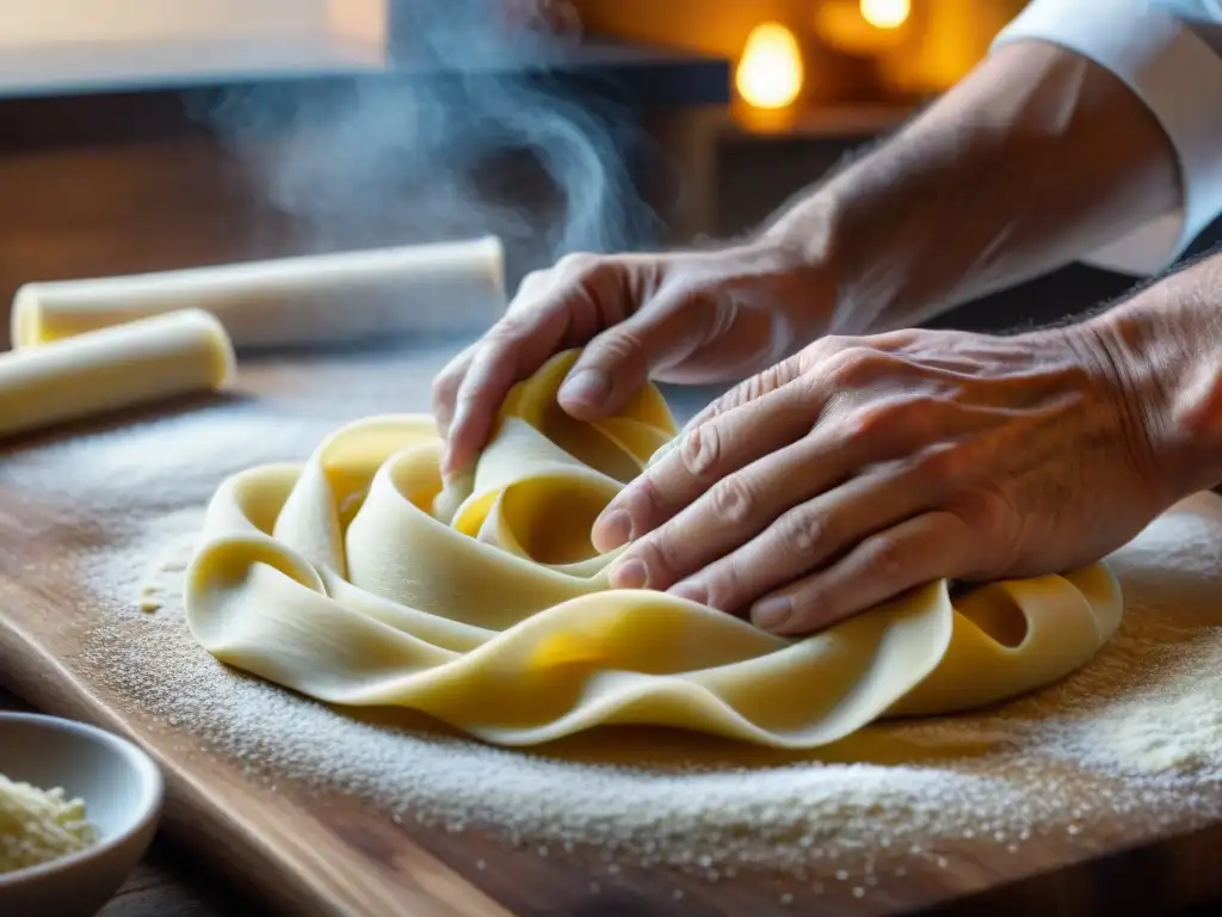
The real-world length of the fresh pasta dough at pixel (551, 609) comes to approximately 28.0 cm.
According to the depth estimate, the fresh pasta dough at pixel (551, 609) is 77.4 cm from the camera.
